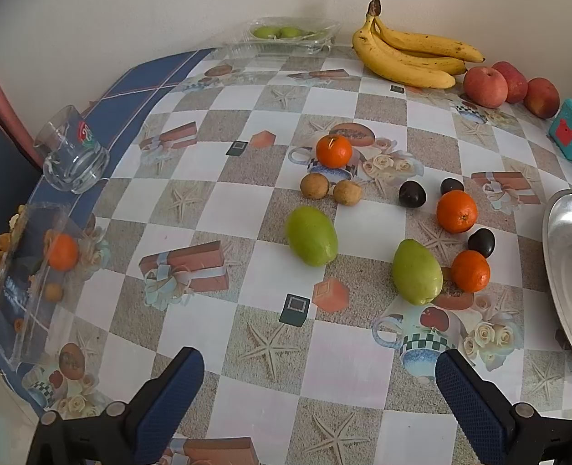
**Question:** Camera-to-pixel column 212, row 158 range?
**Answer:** around 0.316 m

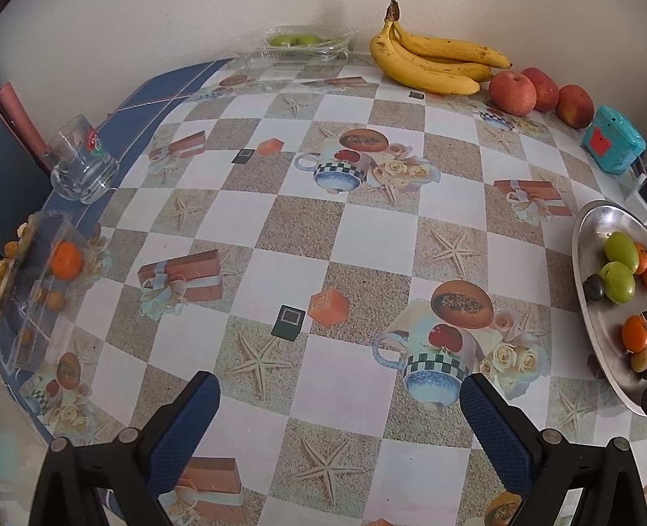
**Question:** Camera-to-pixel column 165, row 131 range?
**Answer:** around 0.357 m

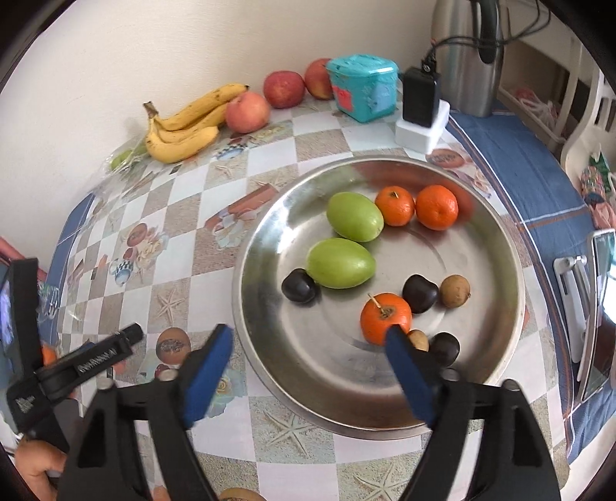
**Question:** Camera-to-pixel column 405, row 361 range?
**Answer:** around 0.085 m

